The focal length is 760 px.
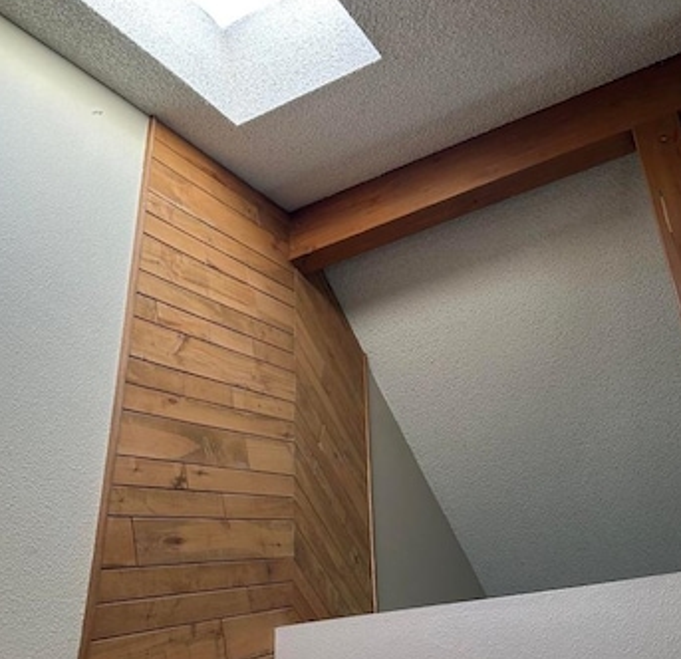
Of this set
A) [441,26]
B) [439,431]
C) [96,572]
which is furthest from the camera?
[439,431]

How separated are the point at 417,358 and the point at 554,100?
1.23 metres

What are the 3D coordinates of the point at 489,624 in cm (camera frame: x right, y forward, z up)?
(44, 213, -87)

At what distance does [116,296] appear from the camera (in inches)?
91.9

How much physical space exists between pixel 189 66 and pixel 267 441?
1.23 meters

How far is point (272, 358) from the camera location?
291 cm

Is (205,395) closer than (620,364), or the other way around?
(205,395)

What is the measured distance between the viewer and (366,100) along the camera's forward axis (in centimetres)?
269

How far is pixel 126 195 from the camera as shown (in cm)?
250

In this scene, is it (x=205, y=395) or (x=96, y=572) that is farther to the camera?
(x=205, y=395)

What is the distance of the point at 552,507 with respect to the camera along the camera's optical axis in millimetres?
3603

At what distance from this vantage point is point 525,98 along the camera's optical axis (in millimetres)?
2750

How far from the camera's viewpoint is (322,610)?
272cm

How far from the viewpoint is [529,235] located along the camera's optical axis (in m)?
3.13

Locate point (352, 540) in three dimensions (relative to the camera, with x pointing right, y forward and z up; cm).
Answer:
(5, 303, -86)

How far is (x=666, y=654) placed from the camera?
1.85 metres

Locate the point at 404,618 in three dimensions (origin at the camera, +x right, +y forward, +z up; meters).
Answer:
(0.20, 2.29, -0.91)

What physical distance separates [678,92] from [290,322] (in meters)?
1.60

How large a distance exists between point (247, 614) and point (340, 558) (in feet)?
1.95

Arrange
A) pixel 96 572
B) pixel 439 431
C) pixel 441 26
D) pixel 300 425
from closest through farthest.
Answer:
pixel 96 572
pixel 441 26
pixel 300 425
pixel 439 431

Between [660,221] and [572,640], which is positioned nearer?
[572,640]

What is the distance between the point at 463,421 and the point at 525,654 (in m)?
1.56

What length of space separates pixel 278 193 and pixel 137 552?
1.59 m
